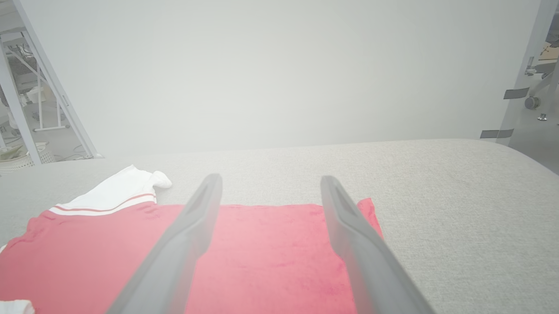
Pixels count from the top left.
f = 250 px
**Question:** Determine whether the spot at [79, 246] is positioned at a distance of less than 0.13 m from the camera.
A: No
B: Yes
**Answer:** A

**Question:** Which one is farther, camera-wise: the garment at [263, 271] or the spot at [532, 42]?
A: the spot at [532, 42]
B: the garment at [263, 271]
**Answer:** A

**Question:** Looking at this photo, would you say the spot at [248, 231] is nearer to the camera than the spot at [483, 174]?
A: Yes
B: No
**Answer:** A

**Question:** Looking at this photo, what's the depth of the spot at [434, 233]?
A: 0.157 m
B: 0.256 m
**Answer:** B

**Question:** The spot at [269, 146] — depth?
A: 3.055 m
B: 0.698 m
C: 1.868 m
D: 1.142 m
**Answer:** B

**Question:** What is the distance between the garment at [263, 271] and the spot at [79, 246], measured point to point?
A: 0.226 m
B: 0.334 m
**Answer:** A

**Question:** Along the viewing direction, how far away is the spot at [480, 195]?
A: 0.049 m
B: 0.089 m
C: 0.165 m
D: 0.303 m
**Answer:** D

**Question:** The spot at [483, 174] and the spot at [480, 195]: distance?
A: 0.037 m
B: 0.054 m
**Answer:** B

